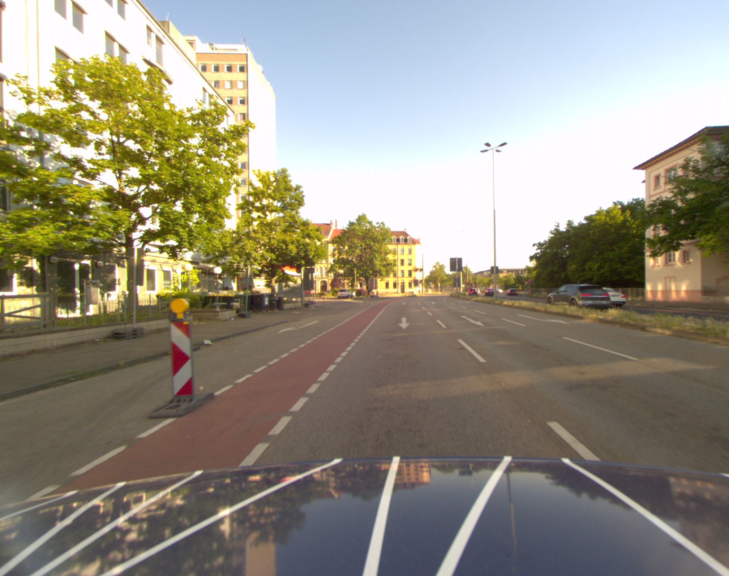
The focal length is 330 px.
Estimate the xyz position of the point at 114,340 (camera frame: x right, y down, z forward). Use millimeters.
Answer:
(-7661, 1648, 11049)

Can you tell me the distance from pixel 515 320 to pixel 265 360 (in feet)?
38.8

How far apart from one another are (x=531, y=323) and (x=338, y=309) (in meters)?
17.8

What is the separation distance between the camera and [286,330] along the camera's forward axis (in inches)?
591

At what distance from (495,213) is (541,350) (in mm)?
23980

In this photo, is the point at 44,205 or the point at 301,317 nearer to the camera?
the point at 44,205

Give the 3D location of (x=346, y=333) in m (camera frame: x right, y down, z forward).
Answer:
(-0.62, 1.76, 12.86)

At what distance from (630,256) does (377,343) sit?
35.8 metres

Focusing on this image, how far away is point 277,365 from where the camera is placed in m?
7.70

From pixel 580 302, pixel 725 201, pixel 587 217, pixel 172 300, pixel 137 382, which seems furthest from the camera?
pixel 587 217

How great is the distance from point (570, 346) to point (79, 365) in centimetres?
1212

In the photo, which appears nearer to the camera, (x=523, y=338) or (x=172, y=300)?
(x=523, y=338)

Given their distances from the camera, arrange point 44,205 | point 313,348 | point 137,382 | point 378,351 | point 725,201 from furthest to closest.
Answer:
1. point 725,201
2. point 44,205
3. point 313,348
4. point 378,351
5. point 137,382

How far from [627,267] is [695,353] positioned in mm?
33538

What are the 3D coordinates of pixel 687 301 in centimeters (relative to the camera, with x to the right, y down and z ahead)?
(2606, 112, 2389)

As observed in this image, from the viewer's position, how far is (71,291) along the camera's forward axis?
59.6 feet

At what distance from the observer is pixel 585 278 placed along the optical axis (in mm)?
36416

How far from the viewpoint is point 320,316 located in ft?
72.2

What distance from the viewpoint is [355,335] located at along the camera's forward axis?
1211 cm

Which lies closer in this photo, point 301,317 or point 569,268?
point 301,317

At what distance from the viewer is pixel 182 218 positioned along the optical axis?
12.6 m

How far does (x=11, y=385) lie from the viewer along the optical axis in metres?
6.86

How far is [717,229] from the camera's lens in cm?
2077
